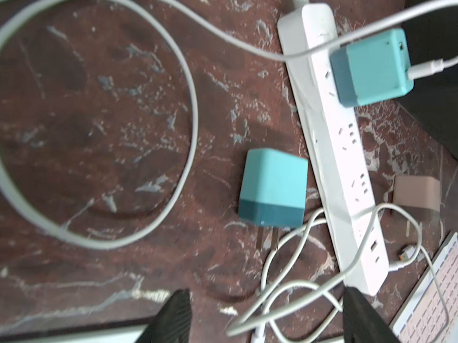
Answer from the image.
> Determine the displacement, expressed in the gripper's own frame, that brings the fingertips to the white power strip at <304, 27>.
right by 2.8 cm; up by 7.2 cm; forward by 14.0 cm
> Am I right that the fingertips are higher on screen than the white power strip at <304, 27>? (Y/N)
N
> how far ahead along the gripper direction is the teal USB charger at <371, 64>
12.3 cm
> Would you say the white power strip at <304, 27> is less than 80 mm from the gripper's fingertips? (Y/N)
N
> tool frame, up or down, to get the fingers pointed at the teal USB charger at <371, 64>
up
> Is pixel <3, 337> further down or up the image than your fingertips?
down
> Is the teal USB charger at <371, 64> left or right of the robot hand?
right
